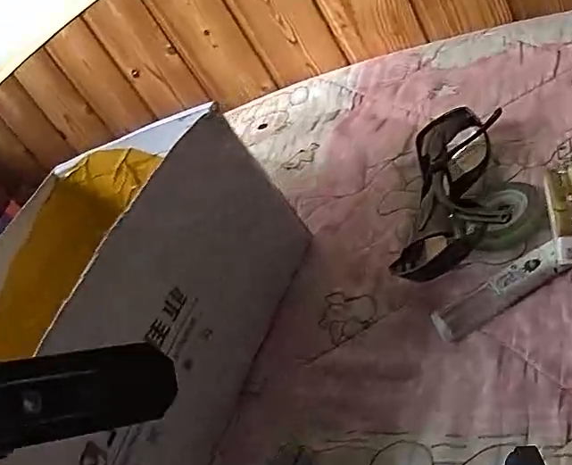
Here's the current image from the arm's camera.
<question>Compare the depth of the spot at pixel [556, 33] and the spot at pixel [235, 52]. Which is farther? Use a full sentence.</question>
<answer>Comparing the spot at pixel [235, 52] and the spot at pixel [556, 33], the more distant object is the spot at pixel [235, 52].</answer>
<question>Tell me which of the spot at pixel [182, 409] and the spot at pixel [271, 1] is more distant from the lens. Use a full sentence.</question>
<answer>Between the spot at pixel [271, 1] and the spot at pixel [182, 409], the one that lies farther from the camera is the spot at pixel [271, 1].</answer>
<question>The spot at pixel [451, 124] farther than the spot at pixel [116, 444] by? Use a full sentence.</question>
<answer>Behind the spot at pixel [116, 444], at a greater camera distance, sits the spot at pixel [451, 124], by 112 millimetres.</answer>
